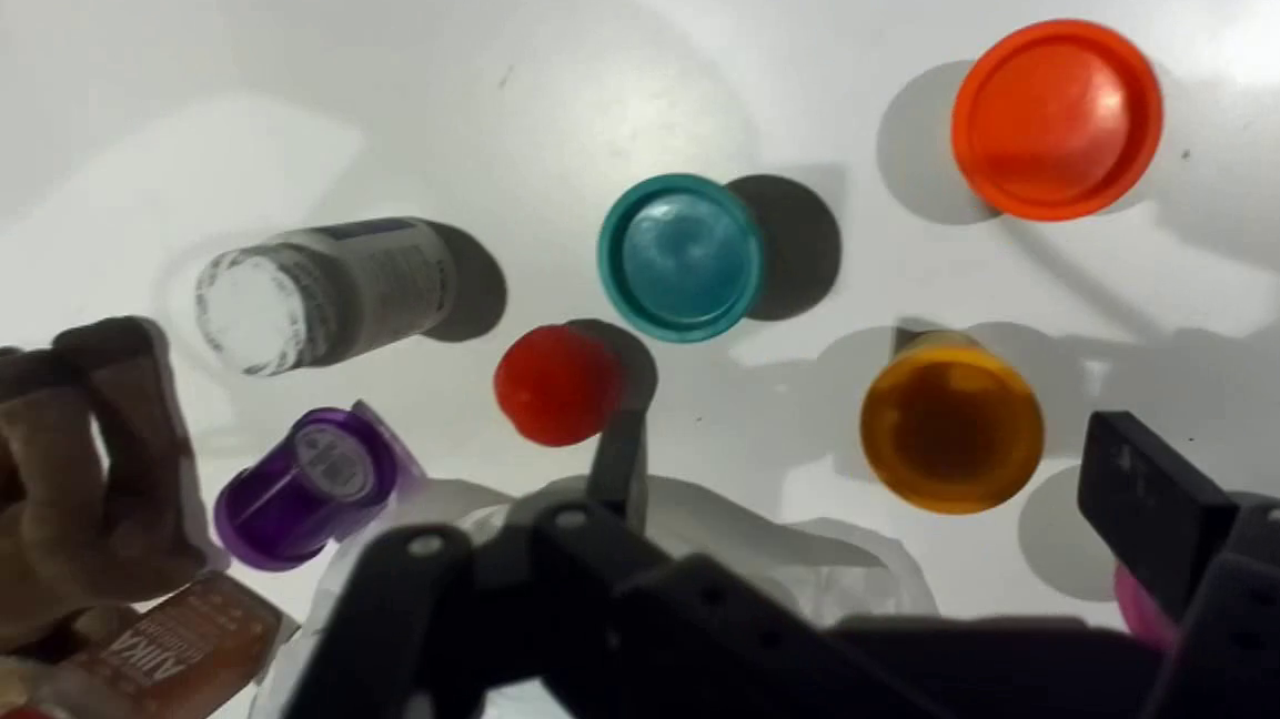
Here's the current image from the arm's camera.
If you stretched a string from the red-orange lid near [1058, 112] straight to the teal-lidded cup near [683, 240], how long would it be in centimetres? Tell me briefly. Around 10.8 cm.
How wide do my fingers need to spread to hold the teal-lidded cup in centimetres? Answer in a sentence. I'd estimate 5.0 cm.
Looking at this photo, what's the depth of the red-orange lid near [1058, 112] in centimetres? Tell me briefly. Around 21.4 cm.
